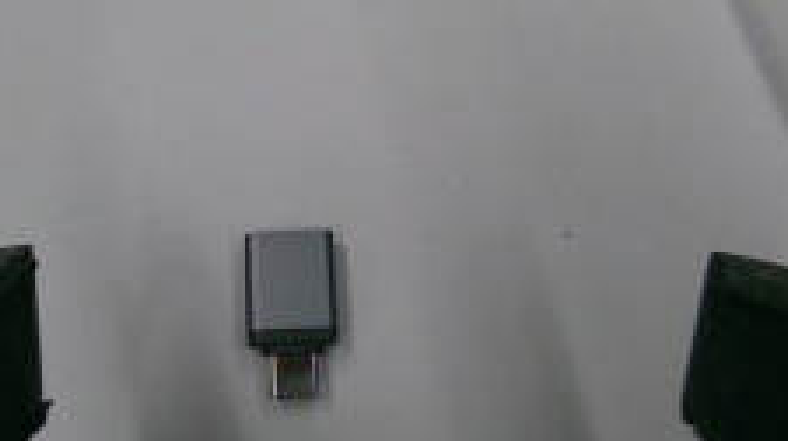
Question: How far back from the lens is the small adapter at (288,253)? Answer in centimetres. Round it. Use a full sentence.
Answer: Relative to the camera, the small adapter at (288,253) sits at a depth of 12 centimetres.

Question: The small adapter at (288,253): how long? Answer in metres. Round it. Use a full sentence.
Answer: Measured along its longest side, the small adapter at (288,253) is about 0.03 metres.

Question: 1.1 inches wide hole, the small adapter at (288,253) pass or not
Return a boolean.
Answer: True

